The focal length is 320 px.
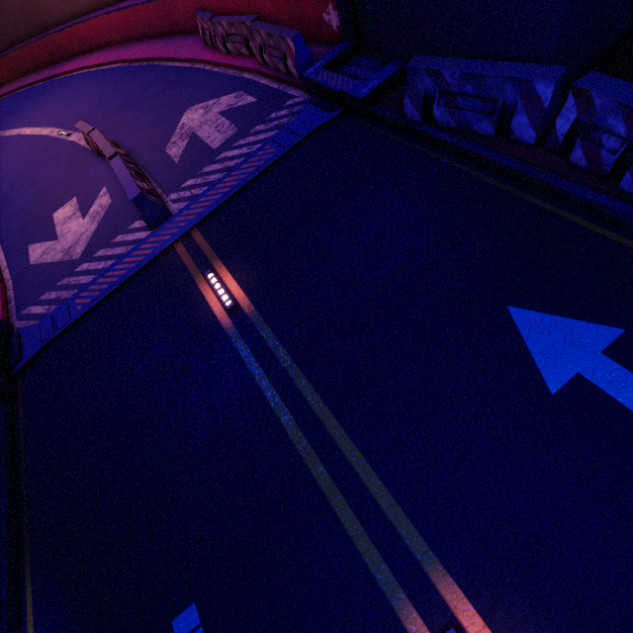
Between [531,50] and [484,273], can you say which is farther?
[531,50]

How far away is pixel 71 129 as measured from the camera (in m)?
13.5

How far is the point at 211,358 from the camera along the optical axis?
5457 mm

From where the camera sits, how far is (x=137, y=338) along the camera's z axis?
6285 mm

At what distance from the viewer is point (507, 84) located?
15.5 ft

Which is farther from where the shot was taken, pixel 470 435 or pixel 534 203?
pixel 534 203

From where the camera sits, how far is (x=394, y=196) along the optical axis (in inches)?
227

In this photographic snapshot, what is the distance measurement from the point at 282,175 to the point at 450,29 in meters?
3.98

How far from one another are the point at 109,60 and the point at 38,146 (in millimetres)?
6114

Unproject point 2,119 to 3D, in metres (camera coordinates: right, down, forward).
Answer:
(-18.39, -11.55, 18.53)

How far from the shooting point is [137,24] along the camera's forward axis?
15109mm

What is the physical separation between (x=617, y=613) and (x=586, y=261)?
3692mm

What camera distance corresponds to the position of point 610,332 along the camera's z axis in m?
3.69

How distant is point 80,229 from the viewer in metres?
9.15

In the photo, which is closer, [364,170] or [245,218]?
[364,170]

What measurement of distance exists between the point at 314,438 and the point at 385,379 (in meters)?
1.25

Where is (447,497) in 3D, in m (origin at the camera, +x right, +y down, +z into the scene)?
(1.45, 2.00, 3.49)

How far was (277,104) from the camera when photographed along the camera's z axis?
28.5ft

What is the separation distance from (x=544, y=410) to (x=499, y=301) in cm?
146

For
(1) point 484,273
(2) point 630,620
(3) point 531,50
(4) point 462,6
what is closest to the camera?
(2) point 630,620

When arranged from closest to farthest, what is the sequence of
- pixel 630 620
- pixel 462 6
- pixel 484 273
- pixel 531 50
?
pixel 630 620 < pixel 484 273 < pixel 531 50 < pixel 462 6

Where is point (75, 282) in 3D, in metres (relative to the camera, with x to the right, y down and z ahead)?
(-6.07, -0.86, 7.98)

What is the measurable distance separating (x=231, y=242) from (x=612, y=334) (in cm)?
627
